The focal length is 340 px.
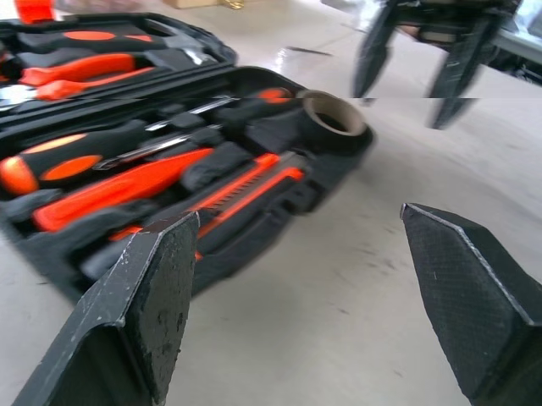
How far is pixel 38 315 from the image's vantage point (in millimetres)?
136

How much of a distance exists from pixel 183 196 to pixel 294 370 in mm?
112

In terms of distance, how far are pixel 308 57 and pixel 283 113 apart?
0.677ft

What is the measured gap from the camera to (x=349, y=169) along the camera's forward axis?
247 millimetres

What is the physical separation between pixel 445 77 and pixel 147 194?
0.200m

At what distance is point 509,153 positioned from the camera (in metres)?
0.365

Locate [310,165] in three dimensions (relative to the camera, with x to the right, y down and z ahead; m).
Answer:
(0.028, -0.027, 0.234)

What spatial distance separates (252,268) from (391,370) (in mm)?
85

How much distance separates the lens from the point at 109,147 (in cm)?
20.3

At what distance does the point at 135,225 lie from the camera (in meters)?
0.168

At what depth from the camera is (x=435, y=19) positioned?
0.222m

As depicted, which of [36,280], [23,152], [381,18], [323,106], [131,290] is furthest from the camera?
[323,106]

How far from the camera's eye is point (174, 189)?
200 mm

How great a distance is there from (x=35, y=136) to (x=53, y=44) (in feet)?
0.412

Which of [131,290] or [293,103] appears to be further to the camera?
[293,103]

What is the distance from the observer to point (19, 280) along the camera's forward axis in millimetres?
144

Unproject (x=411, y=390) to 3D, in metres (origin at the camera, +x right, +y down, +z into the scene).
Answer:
(0.066, 0.087, 0.153)

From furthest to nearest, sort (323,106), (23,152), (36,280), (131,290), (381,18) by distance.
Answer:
(323,106) → (381,18) → (23,152) → (36,280) → (131,290)

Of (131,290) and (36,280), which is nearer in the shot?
(131,290)

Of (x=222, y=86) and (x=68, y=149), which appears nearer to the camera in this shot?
(x=68, y=149)

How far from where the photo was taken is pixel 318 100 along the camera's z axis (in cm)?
27.7

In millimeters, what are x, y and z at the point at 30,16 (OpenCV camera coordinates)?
(-211, -165, 290)
